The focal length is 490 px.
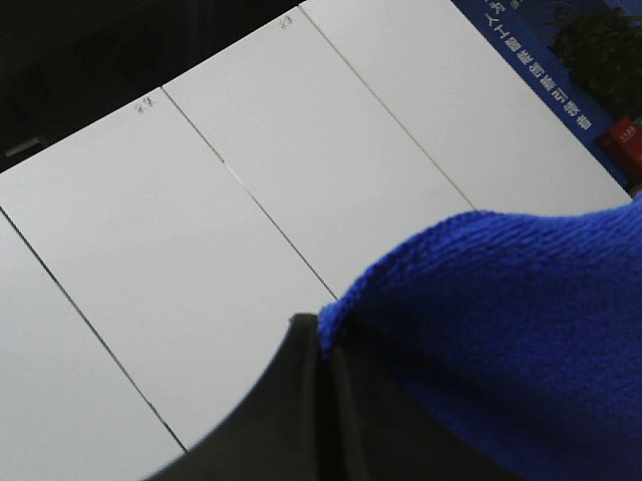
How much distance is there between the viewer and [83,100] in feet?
9.12

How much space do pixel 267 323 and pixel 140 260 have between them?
0.924ft

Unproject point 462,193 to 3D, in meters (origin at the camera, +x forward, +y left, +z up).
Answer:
(1.172, -0.340, 0.058)

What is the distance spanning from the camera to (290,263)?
41.25 inches

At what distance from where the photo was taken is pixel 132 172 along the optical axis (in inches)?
40.91

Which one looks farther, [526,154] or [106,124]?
[526,154]

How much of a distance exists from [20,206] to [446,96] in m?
0.98

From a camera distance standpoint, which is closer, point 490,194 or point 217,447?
point 217,447

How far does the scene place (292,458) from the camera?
0.06 metres

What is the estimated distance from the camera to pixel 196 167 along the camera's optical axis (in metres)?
1.07

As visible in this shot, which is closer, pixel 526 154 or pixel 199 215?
pixel 199 215

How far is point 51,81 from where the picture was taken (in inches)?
109.09

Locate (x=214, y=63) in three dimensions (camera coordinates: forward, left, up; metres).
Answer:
(1.149, 0.243, 0.358)

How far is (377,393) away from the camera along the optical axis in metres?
0.08

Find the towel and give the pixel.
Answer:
[501, 321]

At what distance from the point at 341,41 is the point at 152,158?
1.779 feet

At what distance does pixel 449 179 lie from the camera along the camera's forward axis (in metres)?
1.18

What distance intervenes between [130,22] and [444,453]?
129.50 inches
